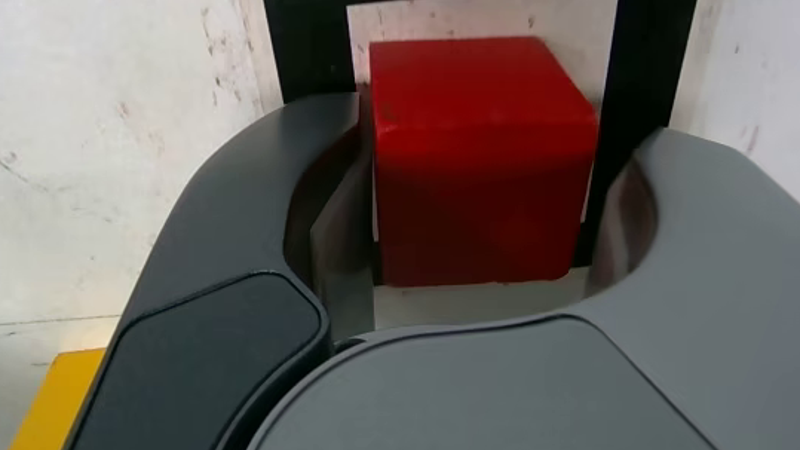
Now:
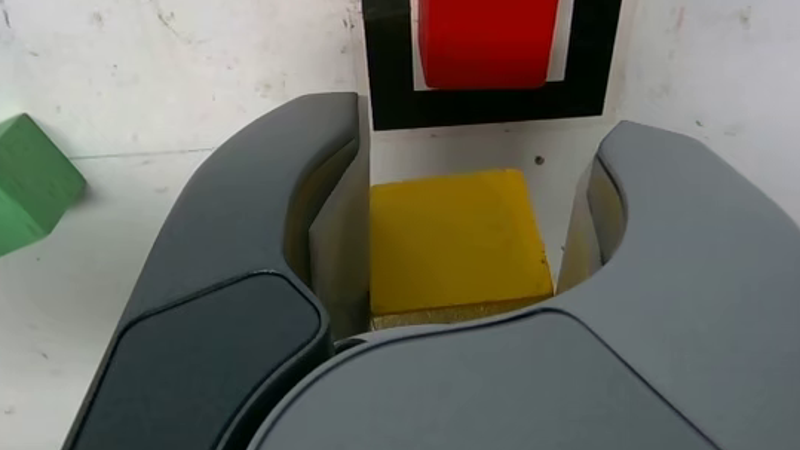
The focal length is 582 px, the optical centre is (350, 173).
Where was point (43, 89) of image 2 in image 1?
out of view
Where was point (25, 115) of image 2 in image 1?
out of view
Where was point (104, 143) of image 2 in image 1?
out of view
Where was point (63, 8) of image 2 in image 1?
out of view
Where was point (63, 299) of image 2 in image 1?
out of view
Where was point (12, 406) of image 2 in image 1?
out of view
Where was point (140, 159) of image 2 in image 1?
[3, 330]
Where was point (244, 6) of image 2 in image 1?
[116, 142]
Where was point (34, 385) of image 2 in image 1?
out of view
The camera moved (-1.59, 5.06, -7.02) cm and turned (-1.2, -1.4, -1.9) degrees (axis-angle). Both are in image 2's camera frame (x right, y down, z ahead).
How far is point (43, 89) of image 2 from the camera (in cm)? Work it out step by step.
In image 1: out of view, so can't triangulate
Depth ≈ 24.4 cm
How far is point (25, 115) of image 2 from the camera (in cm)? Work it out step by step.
In image 1: out of view, so can't triangulate
Depth ≈ 25.0 cm
